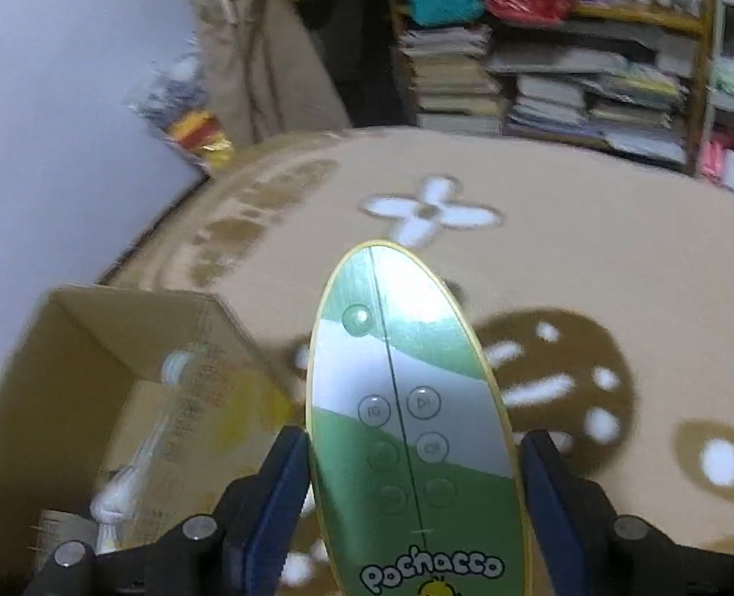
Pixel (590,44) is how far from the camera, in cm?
The z-distance from the camera to pixel (590,44) is 82.3cm.
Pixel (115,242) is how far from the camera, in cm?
The z-distance from the camera to pixel (115,242) is 112.7cm.
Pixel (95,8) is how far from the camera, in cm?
The z-distance from the camera to pixel (95,8) is 84.0cm.
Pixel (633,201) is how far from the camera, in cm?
The z-distance from the camera to pixel (633,201) is 32.3cm.
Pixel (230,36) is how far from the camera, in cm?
The z-distance from the camera to pixel (230,36) is 89.8cm.
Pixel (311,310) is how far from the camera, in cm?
The z-distance from the camera to pixel (311,310) is 32.1cm.
